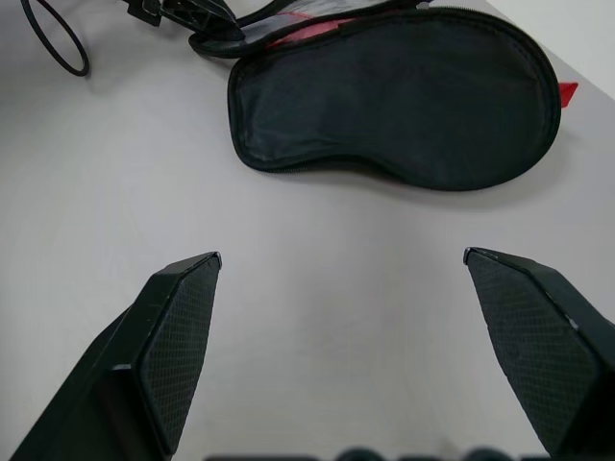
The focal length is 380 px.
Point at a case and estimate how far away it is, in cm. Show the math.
Pixel: (404, 96)
Opposite edges: (228, 99), (559, 99)
Size in pixels = 559 − 228 = 331 px
Real size ≈ 26.9 cm
Distance = focal length × real size / size in pixels = 380 × 26.9 / 331 = 30.9 cm
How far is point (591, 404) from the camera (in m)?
0.060
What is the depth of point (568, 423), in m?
0.065
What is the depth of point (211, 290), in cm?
10.0
